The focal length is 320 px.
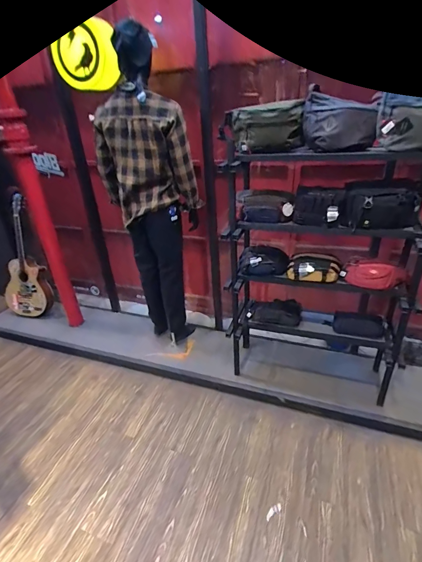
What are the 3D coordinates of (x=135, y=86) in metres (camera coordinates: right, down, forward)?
(-0.369, -0.950, 1.548)

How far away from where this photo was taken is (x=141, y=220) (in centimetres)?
178.5

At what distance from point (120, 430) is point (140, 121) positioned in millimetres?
1654

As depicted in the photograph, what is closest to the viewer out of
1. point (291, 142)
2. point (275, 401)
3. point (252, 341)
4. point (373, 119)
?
point (373, 119)

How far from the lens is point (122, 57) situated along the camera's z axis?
4.733 ft

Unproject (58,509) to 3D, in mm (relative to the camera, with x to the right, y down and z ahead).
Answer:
(-694, 1037, 1442)

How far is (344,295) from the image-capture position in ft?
7.888

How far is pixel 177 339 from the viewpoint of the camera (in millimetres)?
2276

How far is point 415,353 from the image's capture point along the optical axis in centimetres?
208.8

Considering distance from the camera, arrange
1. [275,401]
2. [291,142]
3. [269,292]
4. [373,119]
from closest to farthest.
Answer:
[373,119] < [291,142] < [275,401] < [269,292]

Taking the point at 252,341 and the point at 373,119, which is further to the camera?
the point at 252,341

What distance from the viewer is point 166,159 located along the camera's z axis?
167.1 centimetres

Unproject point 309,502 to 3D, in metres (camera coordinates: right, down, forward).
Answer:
(0.441, 0.991, 1.420)

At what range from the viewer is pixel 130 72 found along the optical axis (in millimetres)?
1504

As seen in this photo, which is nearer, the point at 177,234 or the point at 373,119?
the point at 373,119

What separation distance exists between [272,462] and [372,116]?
160.2 cm

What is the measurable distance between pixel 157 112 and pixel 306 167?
0.889m

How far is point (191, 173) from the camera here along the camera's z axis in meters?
1.696

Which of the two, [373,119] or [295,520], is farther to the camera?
[295,520]

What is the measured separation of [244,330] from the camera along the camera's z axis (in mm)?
1838

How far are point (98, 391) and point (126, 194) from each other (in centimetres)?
123.4

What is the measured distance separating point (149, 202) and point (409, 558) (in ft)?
6.397

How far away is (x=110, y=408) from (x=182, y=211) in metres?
1.249
